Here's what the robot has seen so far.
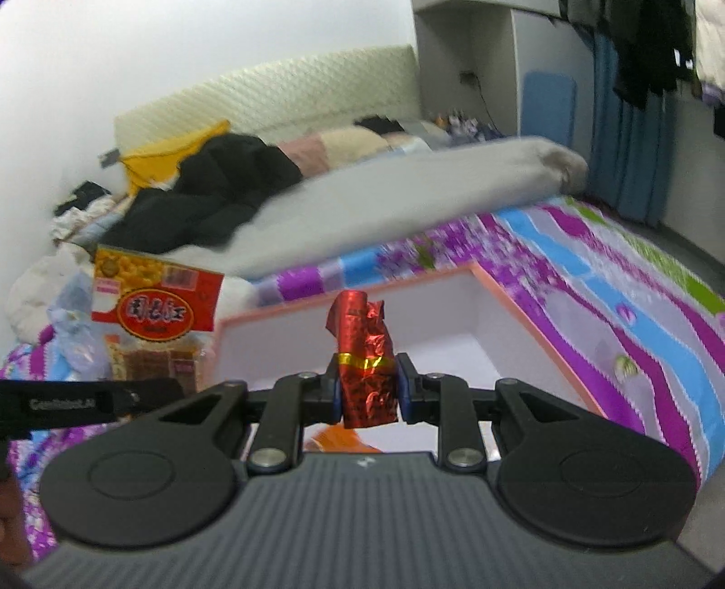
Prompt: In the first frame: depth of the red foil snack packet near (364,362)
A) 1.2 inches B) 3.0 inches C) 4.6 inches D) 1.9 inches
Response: C

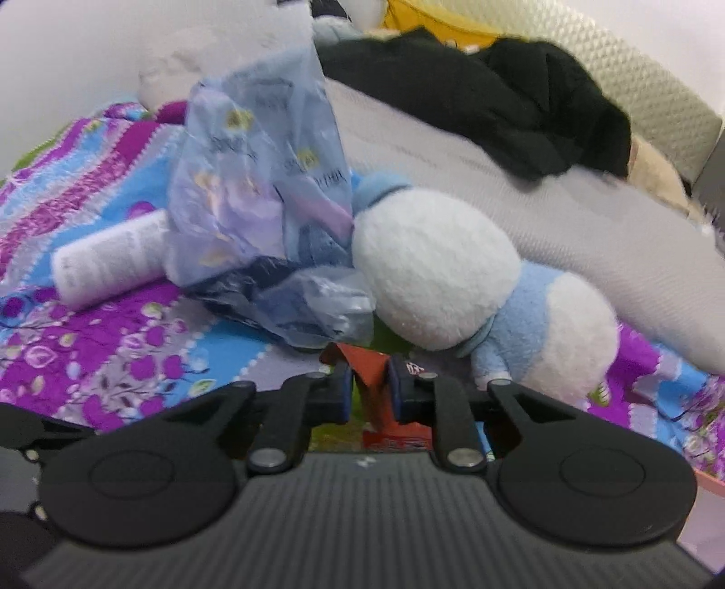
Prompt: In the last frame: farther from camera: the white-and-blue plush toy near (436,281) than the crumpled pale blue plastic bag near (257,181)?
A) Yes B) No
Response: B

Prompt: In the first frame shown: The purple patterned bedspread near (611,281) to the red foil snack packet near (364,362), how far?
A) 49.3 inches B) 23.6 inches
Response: B

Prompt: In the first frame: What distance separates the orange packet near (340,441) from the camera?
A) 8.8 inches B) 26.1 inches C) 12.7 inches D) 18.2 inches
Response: C

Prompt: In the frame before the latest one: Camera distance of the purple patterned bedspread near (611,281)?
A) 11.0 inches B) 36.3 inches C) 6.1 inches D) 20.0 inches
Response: D

